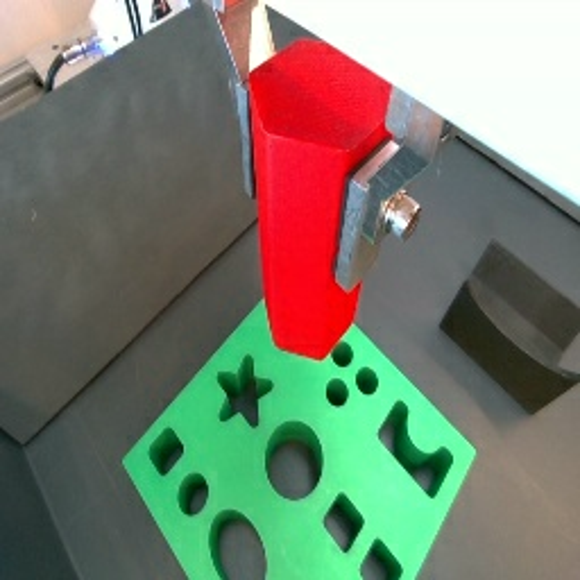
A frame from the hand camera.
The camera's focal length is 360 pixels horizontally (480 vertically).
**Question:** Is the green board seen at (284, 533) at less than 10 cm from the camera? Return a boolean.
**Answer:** False

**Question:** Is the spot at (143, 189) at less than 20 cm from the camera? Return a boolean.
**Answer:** False

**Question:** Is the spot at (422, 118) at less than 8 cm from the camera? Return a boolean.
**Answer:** False

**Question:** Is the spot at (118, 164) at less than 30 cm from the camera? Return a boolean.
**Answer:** False

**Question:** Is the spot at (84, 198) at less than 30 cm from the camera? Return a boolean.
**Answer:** False

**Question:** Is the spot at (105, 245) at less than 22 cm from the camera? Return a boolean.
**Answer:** False

